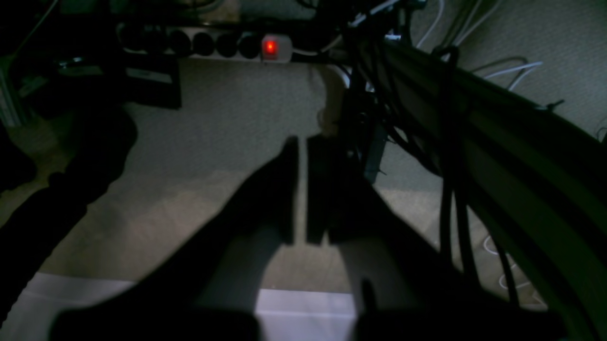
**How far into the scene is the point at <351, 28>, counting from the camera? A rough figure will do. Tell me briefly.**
0.48 m.

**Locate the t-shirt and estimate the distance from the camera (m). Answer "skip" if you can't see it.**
skip

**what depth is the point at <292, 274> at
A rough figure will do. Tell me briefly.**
About 0.96 m.

